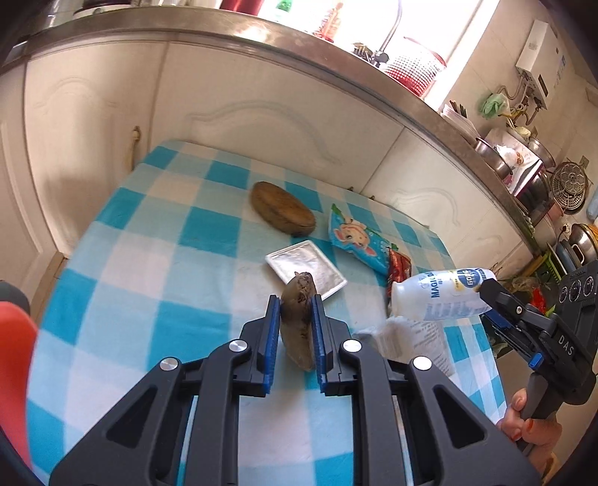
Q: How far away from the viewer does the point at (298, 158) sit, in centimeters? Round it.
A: about 37 cm
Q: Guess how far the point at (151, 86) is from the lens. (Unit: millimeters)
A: about 236 mm
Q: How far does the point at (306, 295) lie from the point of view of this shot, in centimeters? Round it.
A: about 12 cm
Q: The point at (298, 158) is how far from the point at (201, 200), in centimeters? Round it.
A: about 19 cm
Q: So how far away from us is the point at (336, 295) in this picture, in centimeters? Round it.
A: about 22 cm
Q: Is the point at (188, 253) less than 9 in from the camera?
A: yes
